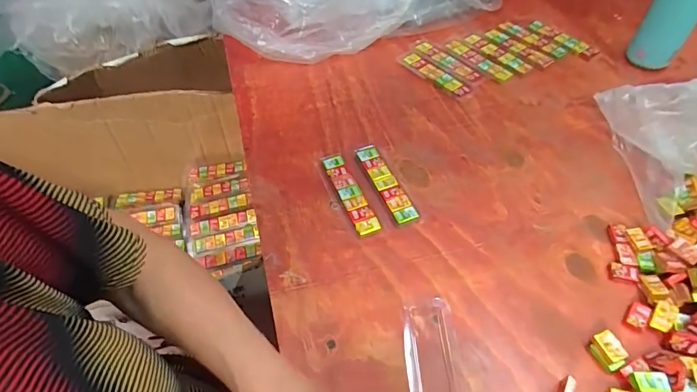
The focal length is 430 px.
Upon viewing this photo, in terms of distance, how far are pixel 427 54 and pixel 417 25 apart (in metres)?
0.077

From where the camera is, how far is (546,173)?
1.698 ft

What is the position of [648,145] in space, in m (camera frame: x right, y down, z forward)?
(0.335, -0.056, 0.477)

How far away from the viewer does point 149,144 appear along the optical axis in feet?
2.624

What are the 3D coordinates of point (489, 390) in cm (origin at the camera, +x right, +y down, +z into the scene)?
(12.1, 16.7, 36.7)

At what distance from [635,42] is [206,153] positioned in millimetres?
754

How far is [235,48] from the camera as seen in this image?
0.685 m

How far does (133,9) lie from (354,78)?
3.562ft

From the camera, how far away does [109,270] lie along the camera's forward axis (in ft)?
0.934

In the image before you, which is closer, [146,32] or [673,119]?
[673,119]

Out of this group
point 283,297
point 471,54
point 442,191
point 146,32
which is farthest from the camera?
point 146,32

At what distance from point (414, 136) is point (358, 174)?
10.6cm

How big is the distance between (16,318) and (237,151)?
2.114ft

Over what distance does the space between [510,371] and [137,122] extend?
704 millimetres

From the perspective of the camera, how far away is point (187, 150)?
0.823 m

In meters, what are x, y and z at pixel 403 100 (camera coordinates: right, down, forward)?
(0.078, -0.135, 0.601)

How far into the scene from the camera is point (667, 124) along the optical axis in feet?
1.509

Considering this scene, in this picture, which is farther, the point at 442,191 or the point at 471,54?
the point at 471,54

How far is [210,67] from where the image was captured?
42.29 inches

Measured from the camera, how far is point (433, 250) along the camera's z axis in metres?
0.451

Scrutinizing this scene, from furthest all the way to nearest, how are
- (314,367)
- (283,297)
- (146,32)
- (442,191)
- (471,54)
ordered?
(146,32)
(471,54)
(442,191)
(283,297)
(314,367)

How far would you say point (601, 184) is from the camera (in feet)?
1.677
